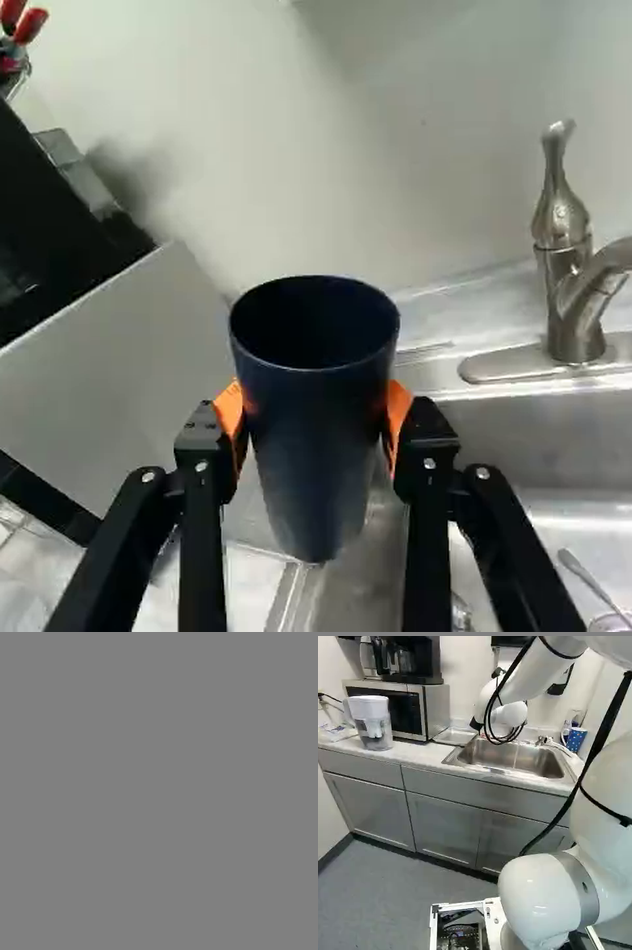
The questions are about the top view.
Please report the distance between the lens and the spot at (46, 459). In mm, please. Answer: I'd estimate 302 mm.
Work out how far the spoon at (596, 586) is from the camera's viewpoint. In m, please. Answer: Somewhere near 0.352 m.
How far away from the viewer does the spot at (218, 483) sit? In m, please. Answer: 0.119 m.
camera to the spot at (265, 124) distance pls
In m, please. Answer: 0.440 m.
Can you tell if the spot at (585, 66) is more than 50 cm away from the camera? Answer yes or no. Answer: no
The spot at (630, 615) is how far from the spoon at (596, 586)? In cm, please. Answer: Somewhere around 3.7 cm.
